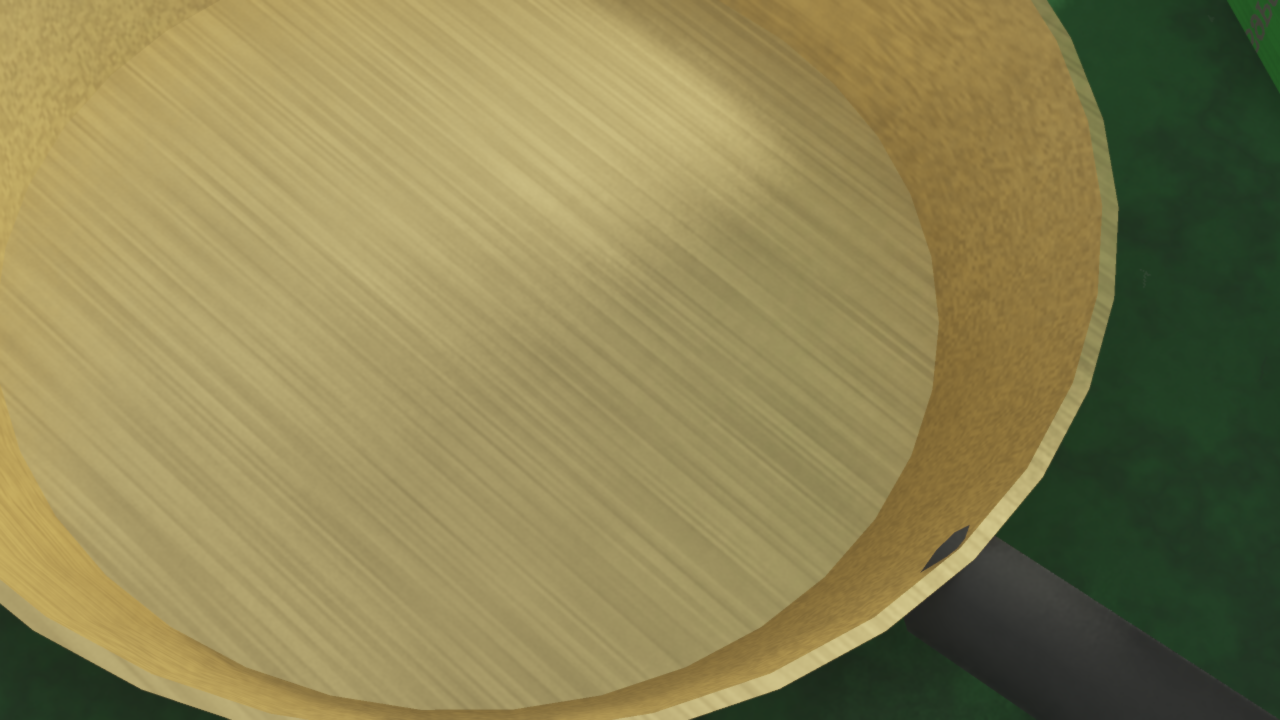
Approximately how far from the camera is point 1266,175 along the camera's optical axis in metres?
0.51

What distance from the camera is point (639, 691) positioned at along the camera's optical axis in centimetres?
41.9

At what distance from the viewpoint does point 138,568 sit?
17.31 inches

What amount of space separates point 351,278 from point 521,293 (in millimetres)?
34

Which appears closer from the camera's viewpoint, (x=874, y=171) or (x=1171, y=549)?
(x=1171, y=549)

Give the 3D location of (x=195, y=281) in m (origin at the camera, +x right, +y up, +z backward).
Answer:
(-0.088, 0.015, -0.476)

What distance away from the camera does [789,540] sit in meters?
0.45

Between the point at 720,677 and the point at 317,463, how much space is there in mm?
96

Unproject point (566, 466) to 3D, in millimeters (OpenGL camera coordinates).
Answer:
(-14, -20, -457)

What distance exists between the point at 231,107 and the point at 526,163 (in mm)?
63

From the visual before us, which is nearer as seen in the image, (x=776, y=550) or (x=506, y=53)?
(x=776, y=550)

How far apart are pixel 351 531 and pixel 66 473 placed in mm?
55

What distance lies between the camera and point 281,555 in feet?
1.45

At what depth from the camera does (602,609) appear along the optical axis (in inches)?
17.32

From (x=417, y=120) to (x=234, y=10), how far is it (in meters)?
0.05

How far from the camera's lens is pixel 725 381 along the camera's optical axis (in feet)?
1.54

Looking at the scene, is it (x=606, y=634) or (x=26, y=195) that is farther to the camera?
(x=26, y=195)

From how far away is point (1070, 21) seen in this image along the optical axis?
532mm

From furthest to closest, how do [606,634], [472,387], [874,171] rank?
1. [874,171]
2. [472,387]
3. [606,634]

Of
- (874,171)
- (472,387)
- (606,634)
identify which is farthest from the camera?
(874,171)

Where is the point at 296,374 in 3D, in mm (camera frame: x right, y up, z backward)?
(-66, -3, -465)

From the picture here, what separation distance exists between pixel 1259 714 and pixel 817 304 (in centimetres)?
13.6

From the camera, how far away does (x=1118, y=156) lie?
0.51 metres
